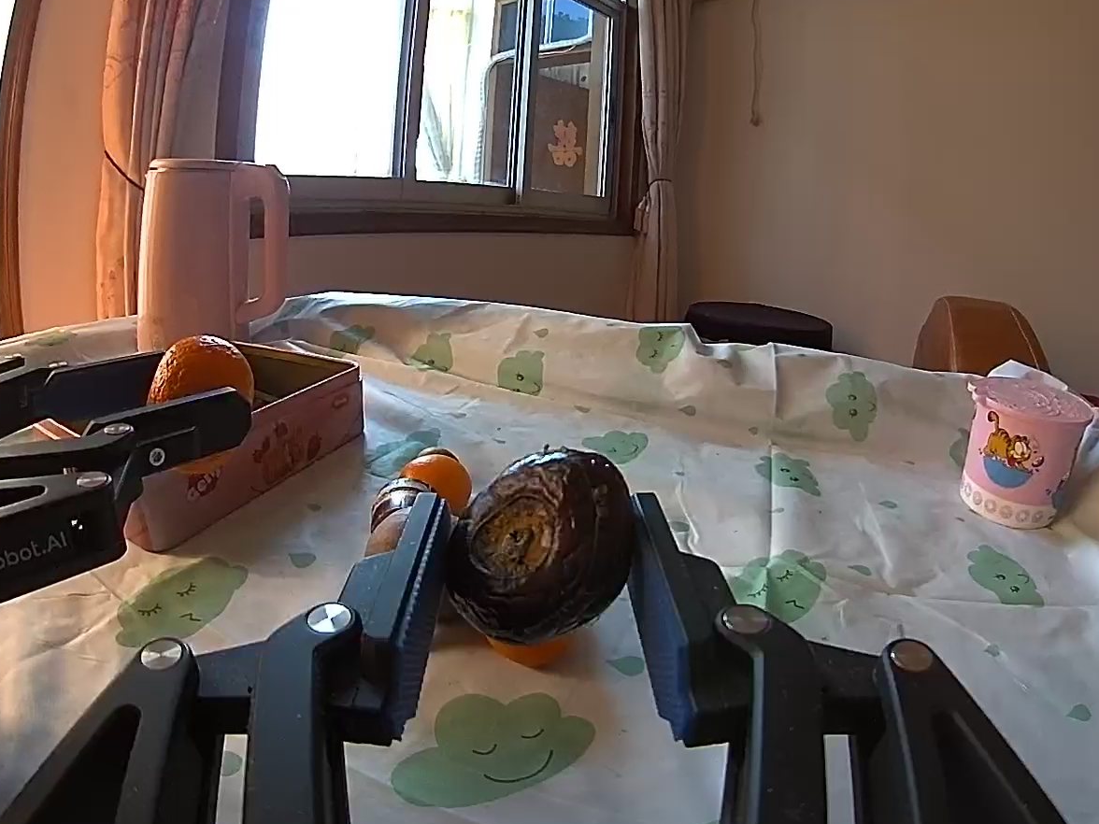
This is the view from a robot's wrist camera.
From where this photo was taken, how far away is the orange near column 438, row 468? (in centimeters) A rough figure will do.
29 cm
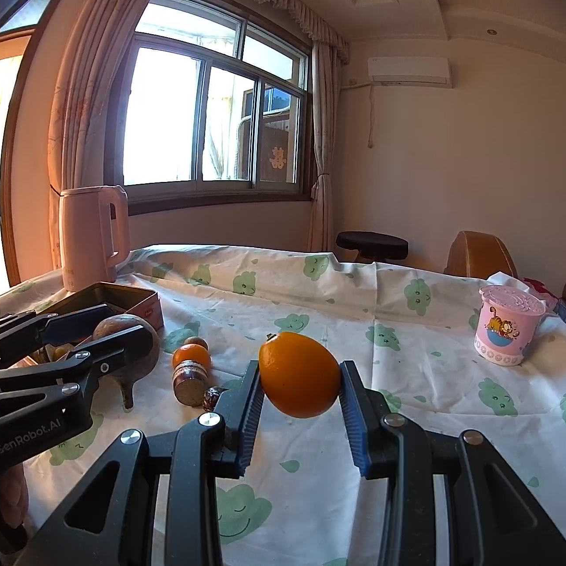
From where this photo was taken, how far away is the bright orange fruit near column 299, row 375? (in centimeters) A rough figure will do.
10 cm
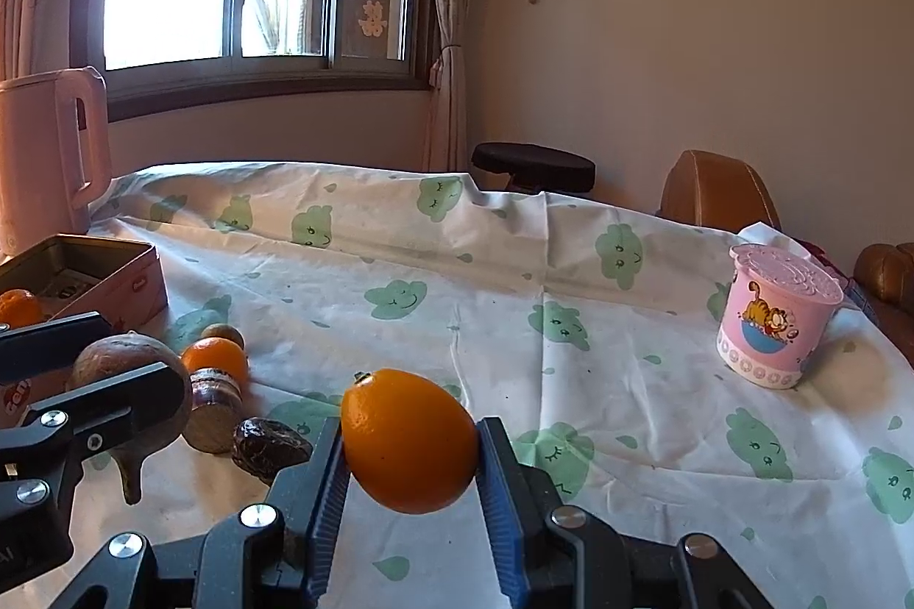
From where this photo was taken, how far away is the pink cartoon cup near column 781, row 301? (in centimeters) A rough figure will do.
23 cm
